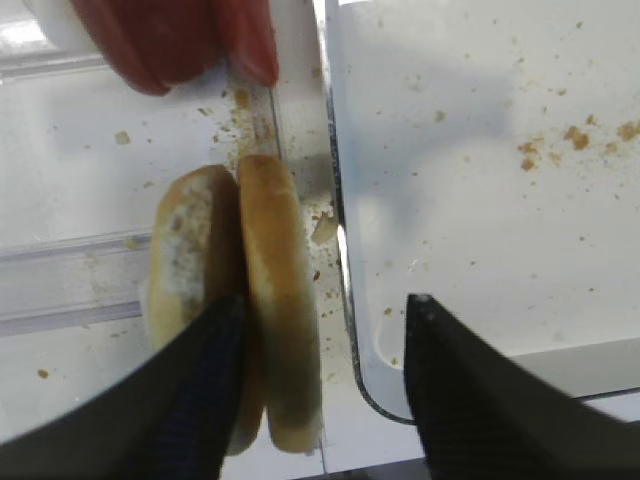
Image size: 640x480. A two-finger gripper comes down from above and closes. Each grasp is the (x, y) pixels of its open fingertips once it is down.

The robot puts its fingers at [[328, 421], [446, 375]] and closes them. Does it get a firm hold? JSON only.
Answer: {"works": true}

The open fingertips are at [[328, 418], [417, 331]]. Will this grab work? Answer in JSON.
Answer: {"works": true}

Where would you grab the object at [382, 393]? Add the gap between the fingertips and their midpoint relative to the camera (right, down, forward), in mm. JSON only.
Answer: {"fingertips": [[336, 408], [403, 337]], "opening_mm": 45, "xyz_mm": [22, 70, 219]}

